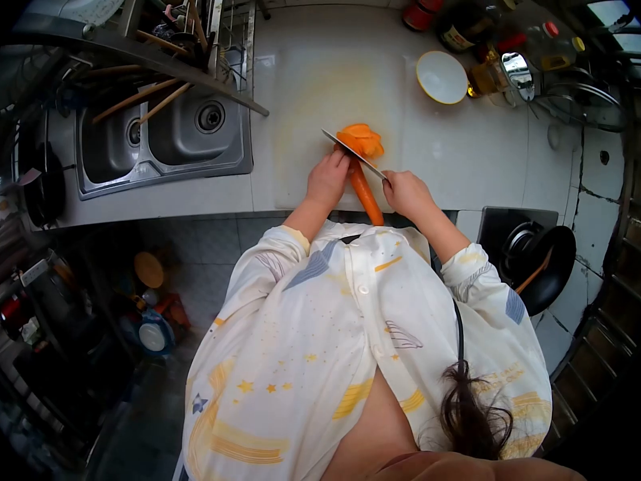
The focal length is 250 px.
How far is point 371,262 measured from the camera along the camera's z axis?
1.139 ft

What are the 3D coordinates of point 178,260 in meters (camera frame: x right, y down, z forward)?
(-0.946, 0.132, 1.435)

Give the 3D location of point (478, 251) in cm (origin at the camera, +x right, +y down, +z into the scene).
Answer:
(26.4, 1.9, 35.0)

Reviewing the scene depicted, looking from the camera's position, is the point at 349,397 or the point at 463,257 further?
the point at 463,257

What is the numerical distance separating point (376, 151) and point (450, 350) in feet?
1.428

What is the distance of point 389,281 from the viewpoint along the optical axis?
0.300 m

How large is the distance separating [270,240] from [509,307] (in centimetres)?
37.4

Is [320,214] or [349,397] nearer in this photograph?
[349,397]

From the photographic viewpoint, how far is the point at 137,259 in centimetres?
120.5

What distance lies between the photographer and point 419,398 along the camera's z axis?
0.582 ft

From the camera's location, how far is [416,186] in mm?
409

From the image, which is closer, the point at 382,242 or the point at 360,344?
the point at 360,344

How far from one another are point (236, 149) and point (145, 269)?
1157mm

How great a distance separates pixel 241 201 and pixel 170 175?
22.4 centimetres

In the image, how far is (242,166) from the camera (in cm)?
55.5

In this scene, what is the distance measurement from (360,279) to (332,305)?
0.082 m

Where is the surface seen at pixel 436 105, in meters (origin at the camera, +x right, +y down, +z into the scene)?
(0.279, -0.326, 0.482)

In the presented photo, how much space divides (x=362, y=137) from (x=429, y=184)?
214 millimetres

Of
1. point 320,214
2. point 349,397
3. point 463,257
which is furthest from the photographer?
point 320,214

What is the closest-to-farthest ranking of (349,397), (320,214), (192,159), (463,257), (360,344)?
(349,397)
(360,344)
(463,257)
(320,214)
(192,159)

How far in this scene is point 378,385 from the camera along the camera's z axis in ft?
0.645

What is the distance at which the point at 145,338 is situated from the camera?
1186 millimetres

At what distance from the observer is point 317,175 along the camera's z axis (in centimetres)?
45.1
